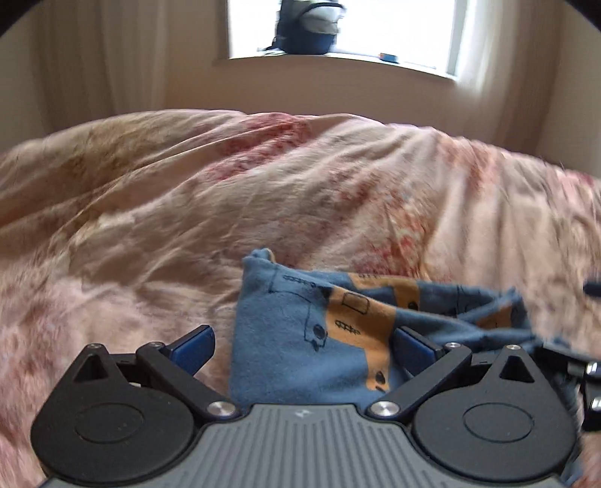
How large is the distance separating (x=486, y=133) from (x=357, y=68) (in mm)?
803

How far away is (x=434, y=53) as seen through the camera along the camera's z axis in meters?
1.500

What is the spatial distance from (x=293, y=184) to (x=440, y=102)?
4.924 ft

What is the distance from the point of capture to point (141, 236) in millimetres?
201

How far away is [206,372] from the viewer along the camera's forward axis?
0.145 metres

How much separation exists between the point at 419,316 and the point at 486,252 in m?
0.124

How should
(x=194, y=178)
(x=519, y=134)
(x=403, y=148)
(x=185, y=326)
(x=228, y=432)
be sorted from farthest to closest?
(x=519, y=134)
(x=403, y=148)
(x=194, y=178)
(x=185, y=326)
(x=228, y=432)

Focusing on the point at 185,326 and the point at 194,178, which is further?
the point at 194,178

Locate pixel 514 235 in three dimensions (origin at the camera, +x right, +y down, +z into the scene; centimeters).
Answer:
(21.5, -2.5, 22.2)

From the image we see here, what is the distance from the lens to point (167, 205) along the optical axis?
21.6 centimetres

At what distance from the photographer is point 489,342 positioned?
0.412ft

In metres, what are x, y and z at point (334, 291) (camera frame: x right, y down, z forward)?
(0.016, 0.016, 0.147)

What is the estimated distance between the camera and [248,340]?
0.395 ft

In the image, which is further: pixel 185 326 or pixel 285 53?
pixel 285 53

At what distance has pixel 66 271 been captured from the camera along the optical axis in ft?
0.571

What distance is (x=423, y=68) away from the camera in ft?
4.065

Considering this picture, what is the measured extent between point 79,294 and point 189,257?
0.330 feet

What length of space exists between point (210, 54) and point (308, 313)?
1573 mm

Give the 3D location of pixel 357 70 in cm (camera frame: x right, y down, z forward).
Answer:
(28.4, -98.8, 118.5)

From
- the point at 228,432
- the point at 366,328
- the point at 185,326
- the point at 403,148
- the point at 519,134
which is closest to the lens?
the point at 228,432

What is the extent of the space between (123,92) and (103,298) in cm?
163.5

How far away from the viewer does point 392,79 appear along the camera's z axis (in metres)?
1.192

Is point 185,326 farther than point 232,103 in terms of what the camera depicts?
No
